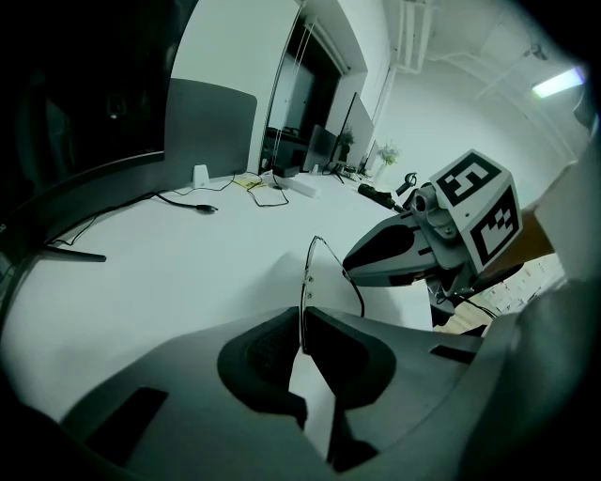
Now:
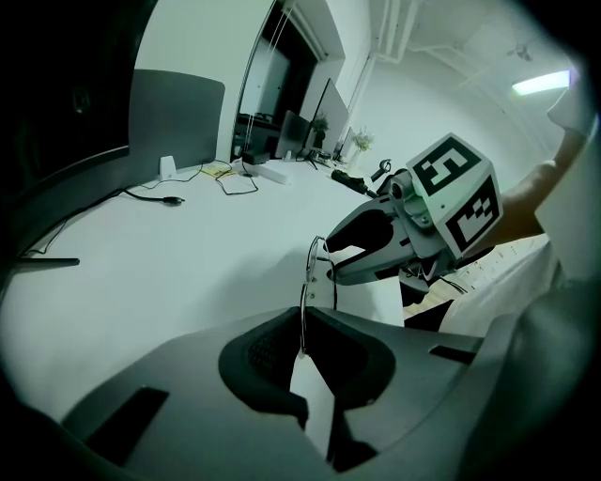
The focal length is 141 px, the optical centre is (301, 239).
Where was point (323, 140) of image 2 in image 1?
[348, 153]
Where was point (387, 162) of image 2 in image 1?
[412, 175]
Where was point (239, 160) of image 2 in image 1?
[269, 172]
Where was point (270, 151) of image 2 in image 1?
[299, 165]
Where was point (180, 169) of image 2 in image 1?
[213, 178]
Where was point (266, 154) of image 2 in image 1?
[295, 167]
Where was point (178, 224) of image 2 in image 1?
[211, 232]
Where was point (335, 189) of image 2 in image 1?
[362, 203]
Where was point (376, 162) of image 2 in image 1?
[401, 176]
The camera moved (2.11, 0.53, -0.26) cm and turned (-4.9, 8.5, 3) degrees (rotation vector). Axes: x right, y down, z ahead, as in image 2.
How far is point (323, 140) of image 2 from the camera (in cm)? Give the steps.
In image 1: (348, 153)
Lens distortion: too large to triangulate
Depth ≈ 83.0 cm
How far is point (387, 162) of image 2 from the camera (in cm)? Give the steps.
In image 1: (412, 175)
Lens distortion: too large to triangulate
Depth ≈ 163.3 cm
